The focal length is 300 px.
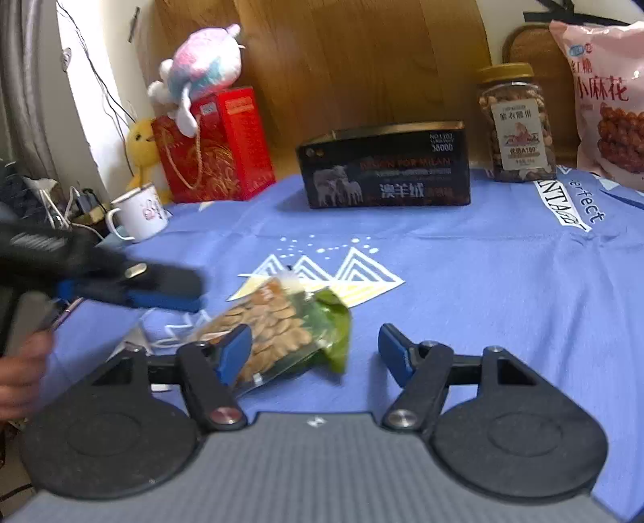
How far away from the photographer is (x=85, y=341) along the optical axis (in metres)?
0.24

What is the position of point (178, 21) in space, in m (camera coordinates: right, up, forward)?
(-0.299, 0.523, 0.456)

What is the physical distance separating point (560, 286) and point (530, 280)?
0.02 m

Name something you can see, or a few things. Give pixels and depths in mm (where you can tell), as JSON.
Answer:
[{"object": "nut jar", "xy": [517, 128], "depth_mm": 282}, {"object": "pink snack bag", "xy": [603, 104]}, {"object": "red gift bag", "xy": [213, 149], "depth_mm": 470}, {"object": "white mug", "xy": [139, 217], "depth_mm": 446}, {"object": "packet", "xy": [277, 322], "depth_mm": 174}, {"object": "plush toy", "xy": [201, 68], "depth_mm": 381}]

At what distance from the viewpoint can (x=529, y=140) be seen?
27.9 cm

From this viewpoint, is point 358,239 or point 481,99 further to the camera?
point 481,99

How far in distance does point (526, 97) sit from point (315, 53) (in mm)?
339

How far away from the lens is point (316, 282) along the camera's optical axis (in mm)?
236

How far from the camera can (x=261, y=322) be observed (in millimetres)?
177

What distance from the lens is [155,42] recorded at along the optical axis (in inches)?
19.92

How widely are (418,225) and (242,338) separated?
0.21 m

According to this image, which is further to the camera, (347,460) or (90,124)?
(90,124)

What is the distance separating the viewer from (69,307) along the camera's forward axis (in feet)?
1.01

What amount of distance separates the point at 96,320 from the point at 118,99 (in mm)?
737

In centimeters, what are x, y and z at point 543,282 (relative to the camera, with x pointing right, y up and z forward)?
(15.1, -1.6, 15.5)

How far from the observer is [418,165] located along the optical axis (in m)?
0.29

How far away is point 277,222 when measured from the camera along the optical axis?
0.35m

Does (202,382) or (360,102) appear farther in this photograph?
(360,102)
